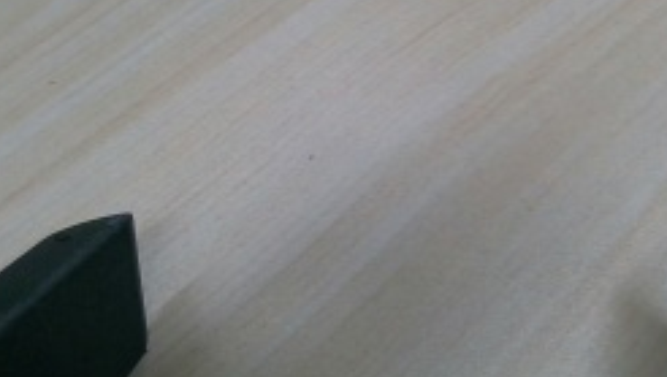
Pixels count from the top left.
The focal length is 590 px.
distance camera the point at (595, 158)
[m] No need to be exact.
0.11 m.

Need depth of the point at (421, 337) from the camera. [m] No need to be exact.
0.10 m.

What's the depth of the point at (576, 150) in this frame? [m] No need to be exact.
0.11 m.

is the point at (427, 359) further away than 0.06 m from cam
Write 1 for yes and 0 for no.
1

